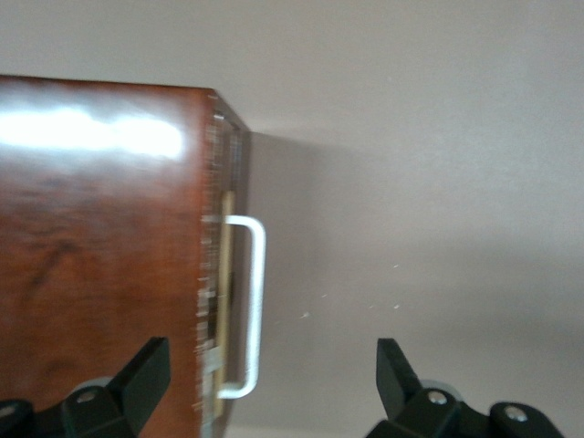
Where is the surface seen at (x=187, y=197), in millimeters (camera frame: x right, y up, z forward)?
(-75, 18, 247)

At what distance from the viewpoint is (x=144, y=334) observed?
10.15 inches

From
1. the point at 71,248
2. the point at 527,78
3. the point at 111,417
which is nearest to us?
the point at 111,417

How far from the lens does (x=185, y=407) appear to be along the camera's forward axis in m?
0.264

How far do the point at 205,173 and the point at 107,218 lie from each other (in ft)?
0.254

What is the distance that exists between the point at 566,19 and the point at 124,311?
1.900 feet

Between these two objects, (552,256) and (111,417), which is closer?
(111,417)

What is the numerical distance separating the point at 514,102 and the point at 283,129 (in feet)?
0.963

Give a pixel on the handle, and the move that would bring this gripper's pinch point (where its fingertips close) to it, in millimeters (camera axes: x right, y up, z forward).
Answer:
[255, 310], offset (-25, -16, 152)

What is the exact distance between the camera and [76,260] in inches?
9.92

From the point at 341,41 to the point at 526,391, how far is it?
527 millimetres

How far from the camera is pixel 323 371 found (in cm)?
48.3

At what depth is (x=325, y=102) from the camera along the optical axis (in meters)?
0.445

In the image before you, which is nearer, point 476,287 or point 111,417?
point 111,417

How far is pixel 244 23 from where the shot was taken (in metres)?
0.433

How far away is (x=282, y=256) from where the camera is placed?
46.7cm

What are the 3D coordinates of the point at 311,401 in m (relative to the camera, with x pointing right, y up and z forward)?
(0.023, -0.248, 0.488)

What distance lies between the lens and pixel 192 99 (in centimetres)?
24.0
